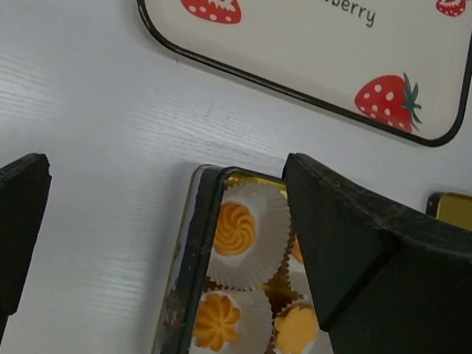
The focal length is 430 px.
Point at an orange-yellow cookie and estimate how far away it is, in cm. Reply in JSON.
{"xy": [218, 315], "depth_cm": 33.7}
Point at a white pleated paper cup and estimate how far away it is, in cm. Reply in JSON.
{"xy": [242, 271], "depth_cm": 34.1}
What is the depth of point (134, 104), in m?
0.331
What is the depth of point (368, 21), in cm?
41.1
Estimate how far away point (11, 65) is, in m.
0.300
